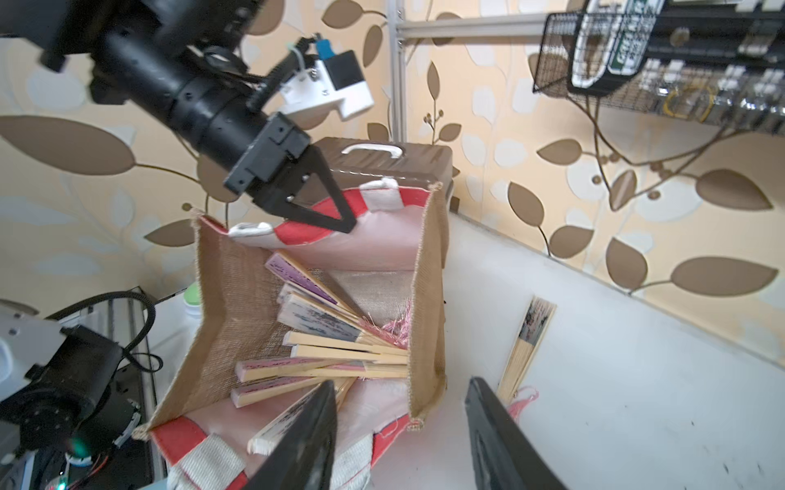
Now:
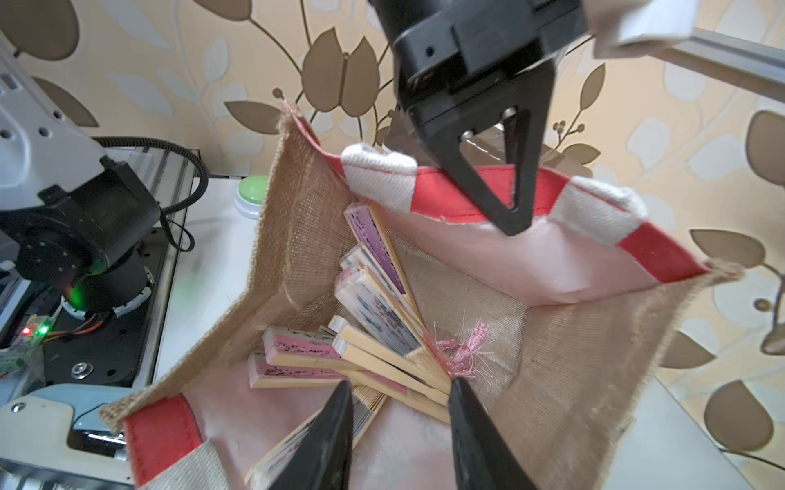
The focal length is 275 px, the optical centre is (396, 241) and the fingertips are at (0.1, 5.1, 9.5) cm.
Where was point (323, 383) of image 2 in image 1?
[293, 387]
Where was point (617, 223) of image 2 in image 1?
[392, 195]
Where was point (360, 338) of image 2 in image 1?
[307, 338]
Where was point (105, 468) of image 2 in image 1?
out of view
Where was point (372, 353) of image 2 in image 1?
[321, 345]
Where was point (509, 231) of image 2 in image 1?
[346, 230]
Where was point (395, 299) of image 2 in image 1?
[328, 307]
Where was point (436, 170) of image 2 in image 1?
[287, 220]
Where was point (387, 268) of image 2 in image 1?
[313, 290]
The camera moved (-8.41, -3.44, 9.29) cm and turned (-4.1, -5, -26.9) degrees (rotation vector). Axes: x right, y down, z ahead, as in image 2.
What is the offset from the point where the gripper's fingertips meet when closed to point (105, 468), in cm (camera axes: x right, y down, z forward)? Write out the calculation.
Same point in image 1: out of view, so can't triangulate
Depth ~ 19.6 cm
Right of the camera ~ -20.8 cm
Down from the camera ~ 15.1 cm
From the fingertips = (right, down, depth) - fingertips = (-20.8, 15.1, 19.6) - (0.1, 5.1, 9.5) = (-20.9, 10.0, 10.1) cm
Between the fingers? no
